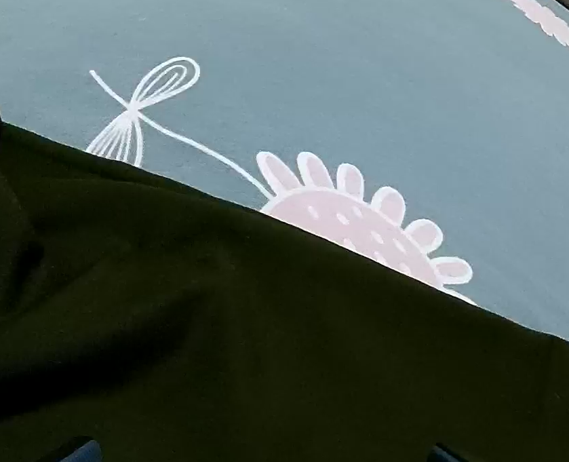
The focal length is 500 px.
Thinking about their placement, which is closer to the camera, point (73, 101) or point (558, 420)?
point (558, 420)

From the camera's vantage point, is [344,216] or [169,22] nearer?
[344,216]

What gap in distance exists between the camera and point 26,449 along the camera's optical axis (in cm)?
14.3

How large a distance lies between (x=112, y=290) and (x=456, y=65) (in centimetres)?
34.8

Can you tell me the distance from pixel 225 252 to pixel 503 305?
0.485 ft

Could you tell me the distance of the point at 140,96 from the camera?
10.78 inches

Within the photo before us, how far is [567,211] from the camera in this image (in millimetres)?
320

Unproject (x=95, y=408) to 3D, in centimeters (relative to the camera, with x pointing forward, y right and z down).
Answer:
(15.9, -6.6, 6.0)

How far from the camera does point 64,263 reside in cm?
18.9

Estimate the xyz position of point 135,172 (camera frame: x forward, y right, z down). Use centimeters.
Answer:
(22.2, -6.7, -2.8)

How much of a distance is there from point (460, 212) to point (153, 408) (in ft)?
0.67

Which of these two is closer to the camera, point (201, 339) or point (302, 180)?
point (201, 339)

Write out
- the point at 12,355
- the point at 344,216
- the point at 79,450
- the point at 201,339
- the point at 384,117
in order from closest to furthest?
the point at 79,450 < the point at 12,355 < the point at 201,339 < the point at 344,216 < the point at 384,117

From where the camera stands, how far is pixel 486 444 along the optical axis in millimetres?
184

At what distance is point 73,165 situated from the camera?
0.715ft

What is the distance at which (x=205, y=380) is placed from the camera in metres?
0.17

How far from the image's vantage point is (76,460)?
0.11 m

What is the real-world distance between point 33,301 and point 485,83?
38.3cm

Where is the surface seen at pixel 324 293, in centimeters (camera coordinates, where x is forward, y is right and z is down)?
(20.8, 1.7, 2.6)

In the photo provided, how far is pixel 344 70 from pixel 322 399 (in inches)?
9.52

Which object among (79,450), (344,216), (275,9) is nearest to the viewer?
(79,450)

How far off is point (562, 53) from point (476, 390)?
52.7 cm

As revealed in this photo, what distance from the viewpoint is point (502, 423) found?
19.2cm
